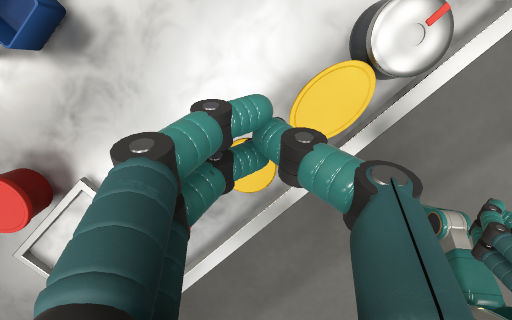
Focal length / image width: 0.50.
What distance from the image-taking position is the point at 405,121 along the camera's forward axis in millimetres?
1240

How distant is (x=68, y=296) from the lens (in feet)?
0.13

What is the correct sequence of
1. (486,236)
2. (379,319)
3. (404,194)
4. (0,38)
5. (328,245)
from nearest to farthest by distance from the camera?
(379,319) < (404,194) < (486,236) < (0,38) < (328,245)

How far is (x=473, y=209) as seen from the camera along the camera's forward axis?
1376 mm

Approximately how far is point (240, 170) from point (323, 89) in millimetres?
246

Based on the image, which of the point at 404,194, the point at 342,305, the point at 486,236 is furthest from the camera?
the point at 342,305

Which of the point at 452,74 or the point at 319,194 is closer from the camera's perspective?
the point at 319,194

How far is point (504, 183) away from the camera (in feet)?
4.34

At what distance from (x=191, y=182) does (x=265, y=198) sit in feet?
1.14

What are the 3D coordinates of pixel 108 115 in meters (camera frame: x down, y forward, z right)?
(-0.067, 0.402, -0.223)

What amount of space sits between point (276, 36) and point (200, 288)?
5.282 ft

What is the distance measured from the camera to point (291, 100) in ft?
1.26

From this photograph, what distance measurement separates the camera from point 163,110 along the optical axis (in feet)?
1.30

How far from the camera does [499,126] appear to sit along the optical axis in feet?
4.05

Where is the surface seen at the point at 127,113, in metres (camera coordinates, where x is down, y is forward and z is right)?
(-0.070, 0.400, -0.194)

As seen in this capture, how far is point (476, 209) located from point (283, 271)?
1071mm

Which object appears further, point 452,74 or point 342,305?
point 342,305

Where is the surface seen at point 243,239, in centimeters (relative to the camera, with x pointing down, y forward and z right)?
(13.1, 43.7, -2.1)

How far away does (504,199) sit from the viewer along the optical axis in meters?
1.35

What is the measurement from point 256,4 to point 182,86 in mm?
149

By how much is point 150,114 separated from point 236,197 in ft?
0.61

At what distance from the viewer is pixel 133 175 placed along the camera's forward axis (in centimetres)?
6.4

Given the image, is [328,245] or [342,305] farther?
[342,305]
